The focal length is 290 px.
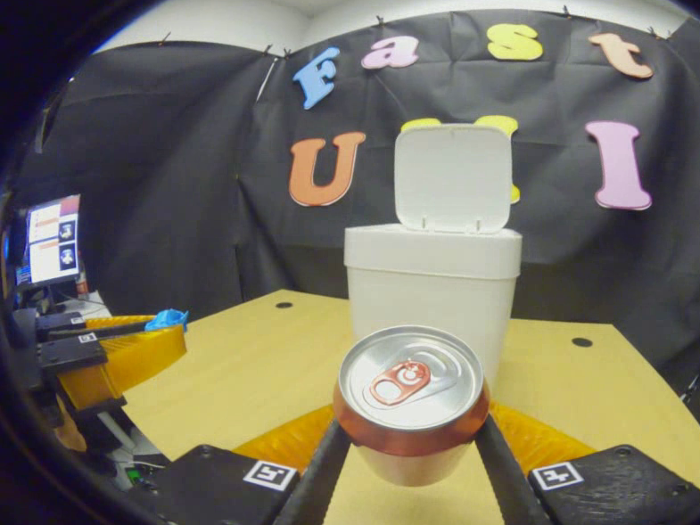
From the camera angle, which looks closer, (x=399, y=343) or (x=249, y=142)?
(x=399, y=343)

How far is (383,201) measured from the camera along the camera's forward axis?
0.864 metres

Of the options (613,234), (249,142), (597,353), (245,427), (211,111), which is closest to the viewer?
(245,427)

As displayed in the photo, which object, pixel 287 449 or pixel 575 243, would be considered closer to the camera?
pixel 287 449

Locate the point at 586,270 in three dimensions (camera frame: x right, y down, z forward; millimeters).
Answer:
(610, 13, 556)

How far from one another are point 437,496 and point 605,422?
288mm

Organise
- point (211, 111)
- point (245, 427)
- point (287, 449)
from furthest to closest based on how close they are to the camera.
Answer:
point (211, 111) → point (245, 427) → point (287, 449)

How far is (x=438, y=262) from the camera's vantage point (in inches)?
10.68

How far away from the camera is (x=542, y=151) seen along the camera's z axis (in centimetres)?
58.8

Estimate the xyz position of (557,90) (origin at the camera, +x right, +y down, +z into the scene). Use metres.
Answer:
(0.557, -0.615, 0.522)

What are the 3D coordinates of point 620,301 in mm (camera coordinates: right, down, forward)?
(723, 110, 505)

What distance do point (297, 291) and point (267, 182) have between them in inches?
19.98

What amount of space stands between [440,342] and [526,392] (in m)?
0.410

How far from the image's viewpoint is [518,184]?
641mm

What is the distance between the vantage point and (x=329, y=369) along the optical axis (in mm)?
511

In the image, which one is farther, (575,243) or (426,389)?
(575,243)

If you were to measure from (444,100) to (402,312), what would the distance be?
0.807 m

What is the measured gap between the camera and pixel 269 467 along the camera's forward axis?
0.067 metres

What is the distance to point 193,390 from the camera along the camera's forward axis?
424 millimetres

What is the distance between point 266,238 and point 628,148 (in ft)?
4.208

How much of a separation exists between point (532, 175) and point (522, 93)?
1.054 feet

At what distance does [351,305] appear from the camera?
33.2cm

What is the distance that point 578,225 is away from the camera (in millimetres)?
548
